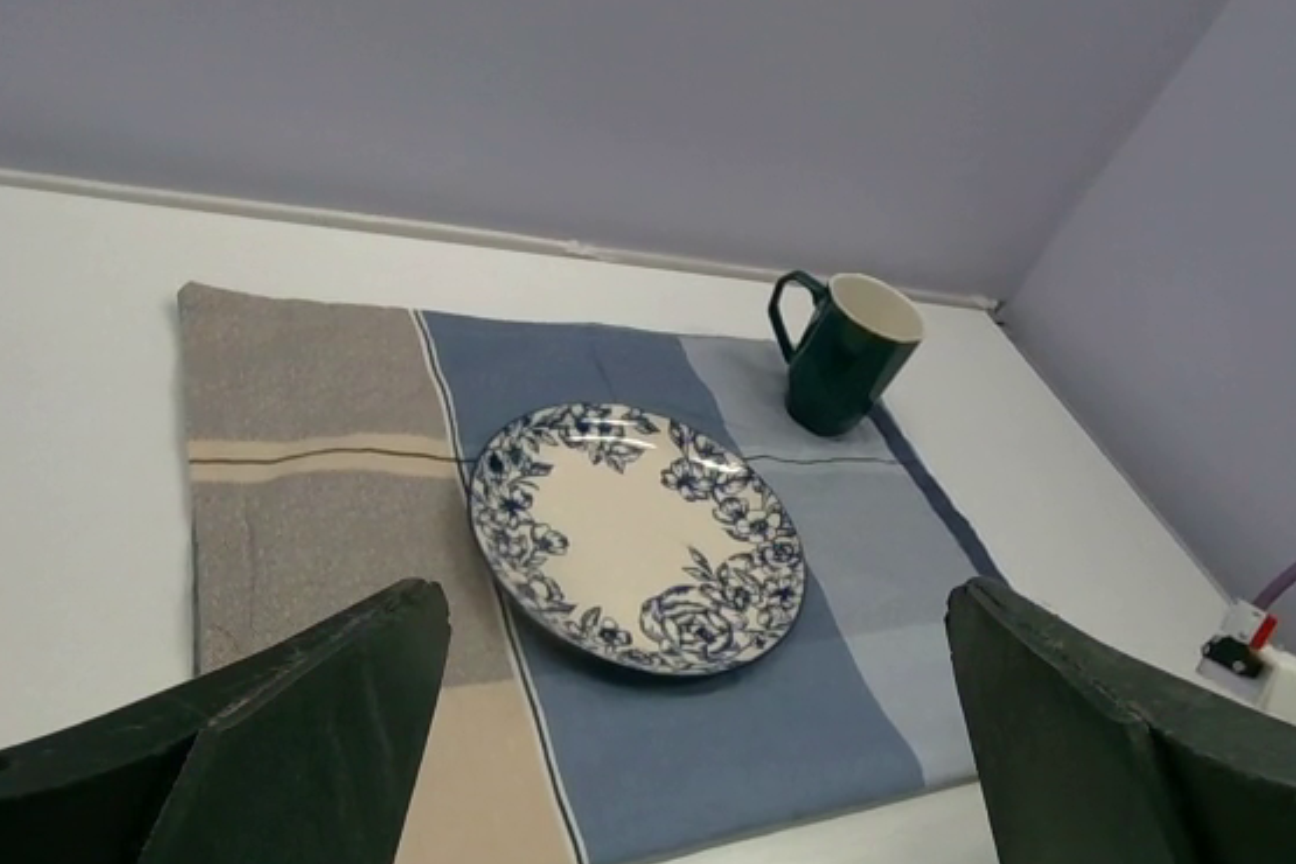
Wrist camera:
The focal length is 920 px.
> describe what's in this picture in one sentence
a plate with a dark blue floral pattern and a dark green mug sit on a striped blue, grey and beige cloth on a white surface, with two dark gripper fingers in the foreground.
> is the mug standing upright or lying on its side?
standing upright
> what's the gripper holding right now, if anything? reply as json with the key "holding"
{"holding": null}
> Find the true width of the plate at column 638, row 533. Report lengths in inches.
8.4 inches
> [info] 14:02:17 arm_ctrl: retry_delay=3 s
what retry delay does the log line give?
the retry delay is 3 s.
